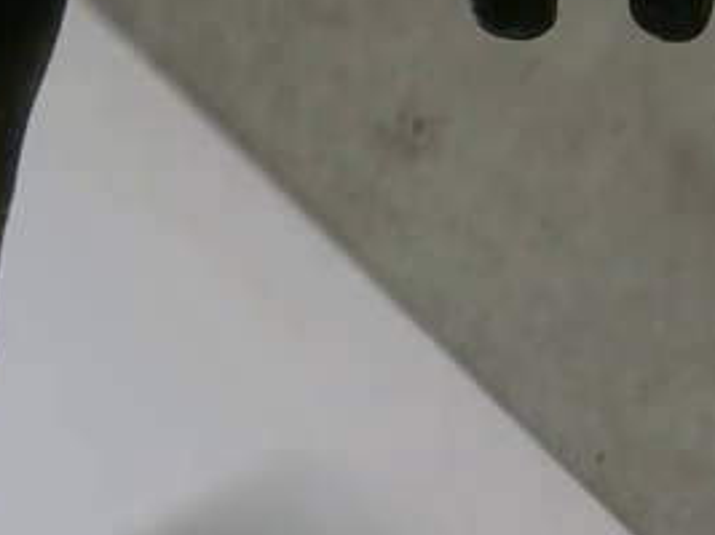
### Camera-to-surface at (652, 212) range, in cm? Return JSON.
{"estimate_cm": 51.2}

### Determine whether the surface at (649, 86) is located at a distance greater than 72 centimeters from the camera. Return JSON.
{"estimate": false}

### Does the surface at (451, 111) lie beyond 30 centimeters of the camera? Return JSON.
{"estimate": true}

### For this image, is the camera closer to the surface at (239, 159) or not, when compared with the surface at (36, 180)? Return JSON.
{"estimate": false}

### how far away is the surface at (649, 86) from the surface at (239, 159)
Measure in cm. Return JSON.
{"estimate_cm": 21.8}

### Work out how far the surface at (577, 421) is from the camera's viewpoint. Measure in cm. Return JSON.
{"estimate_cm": 54.0}

